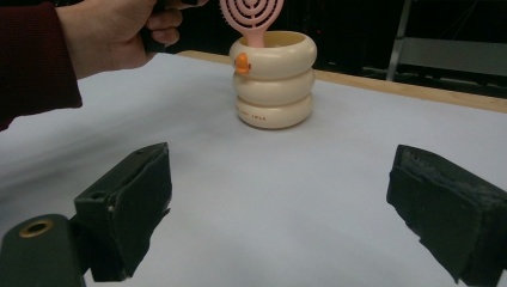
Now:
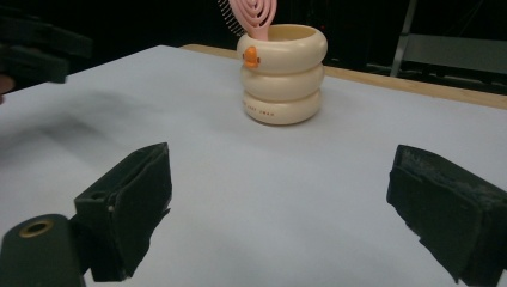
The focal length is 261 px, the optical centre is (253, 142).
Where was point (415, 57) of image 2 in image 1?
[411, 60]
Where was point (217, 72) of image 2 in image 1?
[212, 78]
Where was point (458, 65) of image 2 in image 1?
[453, 67]
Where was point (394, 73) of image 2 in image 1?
[390, 76]
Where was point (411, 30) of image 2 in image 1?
[406, 33]
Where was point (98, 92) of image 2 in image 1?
[95, 99]
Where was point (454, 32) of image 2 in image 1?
[449, 35]
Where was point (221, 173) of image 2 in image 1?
[214, 177]
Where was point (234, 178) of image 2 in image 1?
[227, 182]
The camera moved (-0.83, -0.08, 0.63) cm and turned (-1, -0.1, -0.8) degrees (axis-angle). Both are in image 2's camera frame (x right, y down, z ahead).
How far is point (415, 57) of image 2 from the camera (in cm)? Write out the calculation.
In image 1: (411, 60)
Lens distortion: small
Without the rotation = (411, 60) rotated by (1, 0.1, 0.8) degrees = (414, 57)
Parallax in x = 414 - 415 = -1 px, too small to triangulate
Estimated depth ≈ 150.5 cm
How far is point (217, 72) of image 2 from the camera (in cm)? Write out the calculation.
In image 1: (212, 78)
Lens distortion: small
Without the rotation = (212, 78) rotated by (1, 0.1, 0.8) degrees = (213, 73)
Parallax in x = 213 - 217 = -4 px, too small to triangulate
Estimated depth ≈ 48.1 cm
